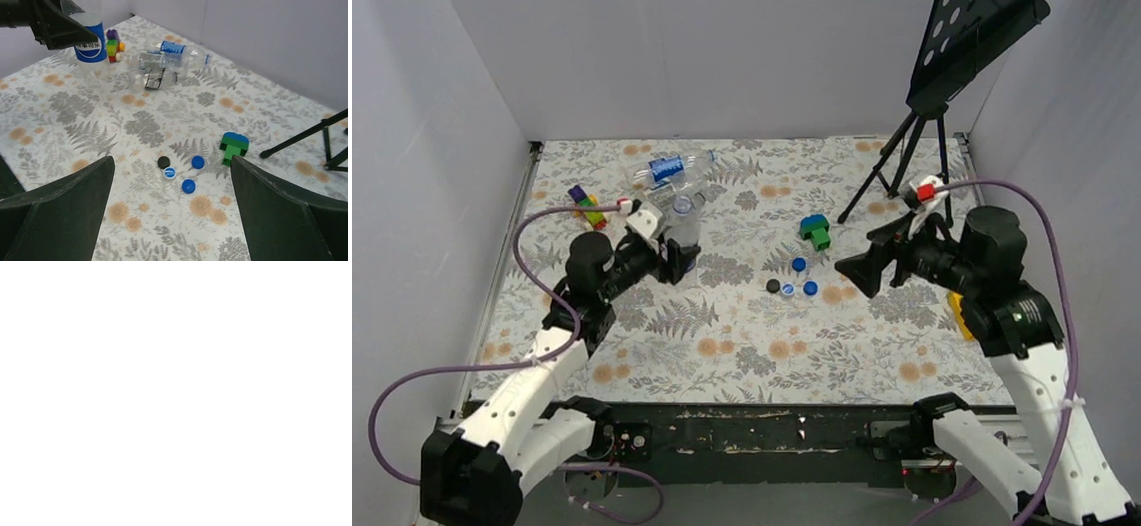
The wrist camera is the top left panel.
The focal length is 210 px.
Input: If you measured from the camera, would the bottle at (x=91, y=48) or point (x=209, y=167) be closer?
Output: Looks like the bottle at (x=91, y=48).
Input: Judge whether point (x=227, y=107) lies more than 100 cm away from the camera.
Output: no
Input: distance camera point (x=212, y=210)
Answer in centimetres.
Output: Point (x=212, y=210) sits about 44.1 cm away.
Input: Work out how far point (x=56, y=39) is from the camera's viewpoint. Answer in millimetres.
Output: The camera is 365 mm from point (x=56, y=39).
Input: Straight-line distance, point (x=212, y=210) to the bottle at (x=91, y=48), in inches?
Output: Somewhere around 16.0 in.
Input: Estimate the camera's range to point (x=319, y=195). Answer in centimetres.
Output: It's roughly 8.1 cm from the lens.
